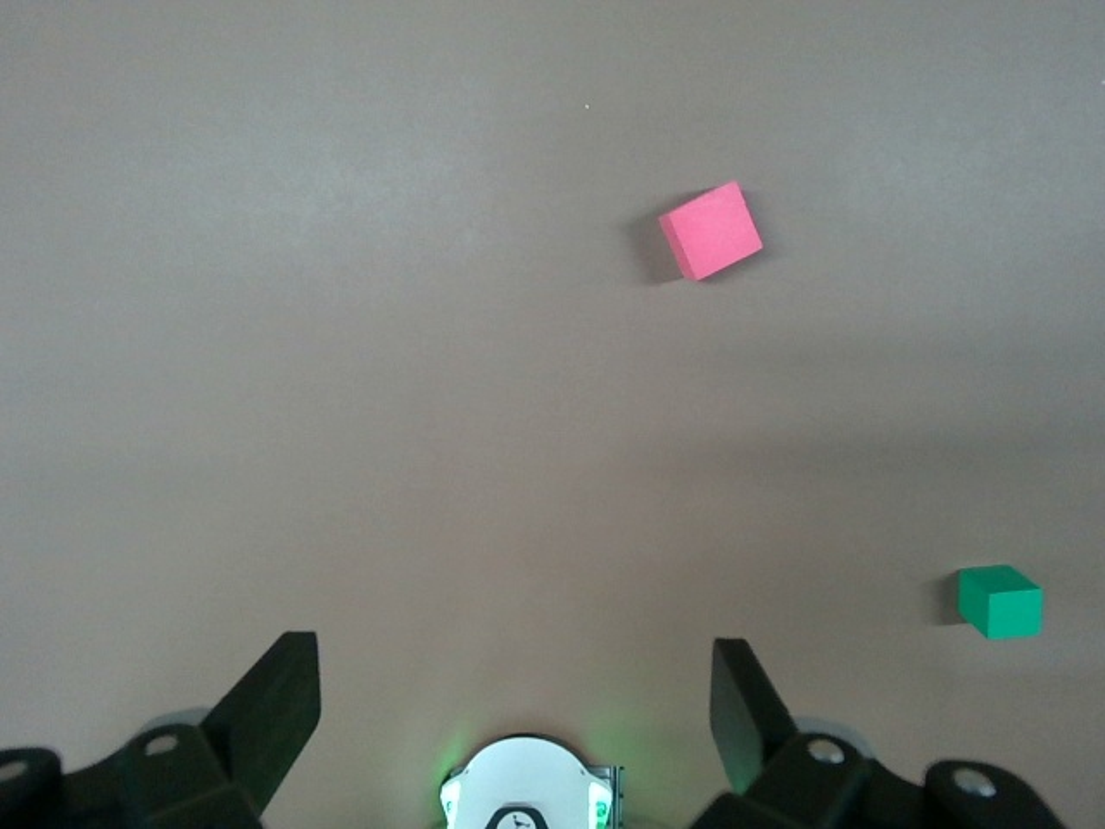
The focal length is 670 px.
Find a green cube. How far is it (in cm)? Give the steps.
Location: (998, 600)
Edge pixels: (1000, 565), (1000, 638)
Apparent span = 638 - 565 = 73 px
True span ≈ 7.0 cm
Depth = focal length · true span / apparent span = 670 · 7.0 / 73 = 64.2 cm
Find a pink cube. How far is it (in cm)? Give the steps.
Location: (712, 234)
Edge pixels: (696, 199), (728, 264)
Apparent span = √((728 - 696)² + (264 - 199)²) = 72 px
True span ≈ 5.8 cm
Depth = focal length · true span / apparent span = 670 · 5.8 / 72 = 54.0 cm
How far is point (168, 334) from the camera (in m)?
0.628
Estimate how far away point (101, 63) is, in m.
0.572
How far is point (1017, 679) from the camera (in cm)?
69.5
